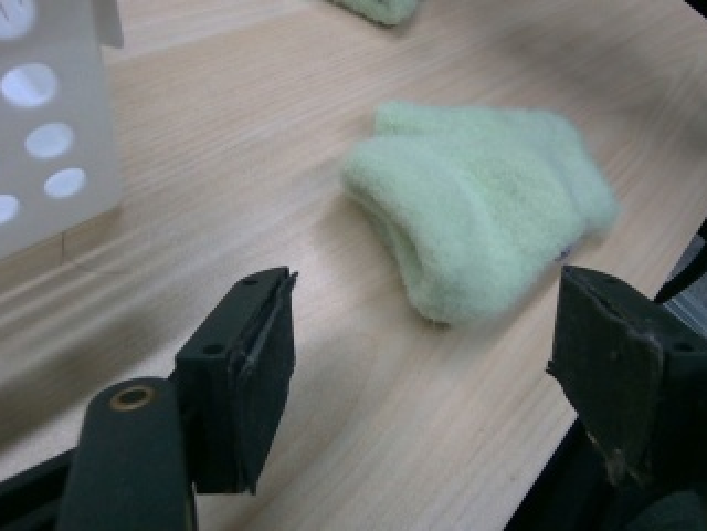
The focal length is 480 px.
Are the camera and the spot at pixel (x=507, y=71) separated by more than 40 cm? no
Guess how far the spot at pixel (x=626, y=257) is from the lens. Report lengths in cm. About 19.3 cm.
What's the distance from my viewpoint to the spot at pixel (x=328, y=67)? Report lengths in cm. It's 19.8 cm away.
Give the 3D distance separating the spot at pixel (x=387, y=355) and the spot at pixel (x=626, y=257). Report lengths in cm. It comes to 12.0 cm.
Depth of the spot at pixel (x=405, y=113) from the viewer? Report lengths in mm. About 175 mm from the camera.
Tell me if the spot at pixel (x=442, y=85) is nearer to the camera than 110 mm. no
